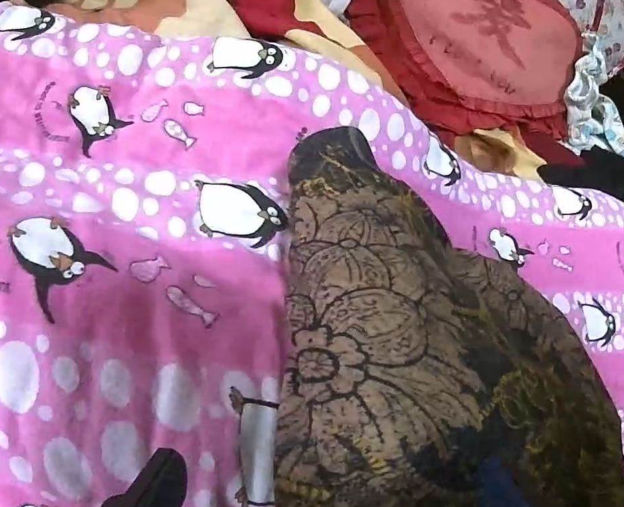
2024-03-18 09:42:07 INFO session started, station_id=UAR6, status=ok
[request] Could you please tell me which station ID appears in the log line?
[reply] UAR6
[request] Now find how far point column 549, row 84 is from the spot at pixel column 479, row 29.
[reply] 13.1 cm
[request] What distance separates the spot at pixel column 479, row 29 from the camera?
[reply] 48.0 cm
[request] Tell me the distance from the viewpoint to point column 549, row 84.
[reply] 50.1 cm
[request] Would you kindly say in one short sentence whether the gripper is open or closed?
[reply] The gripper looks open, with its two tips spread apart at the bottom edge.
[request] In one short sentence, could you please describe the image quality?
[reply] The image is slightly soft and grainy, but the main patterns are still clear.
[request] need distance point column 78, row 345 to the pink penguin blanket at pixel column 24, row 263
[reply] 4.4 cm
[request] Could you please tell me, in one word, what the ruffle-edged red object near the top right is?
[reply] Cushion
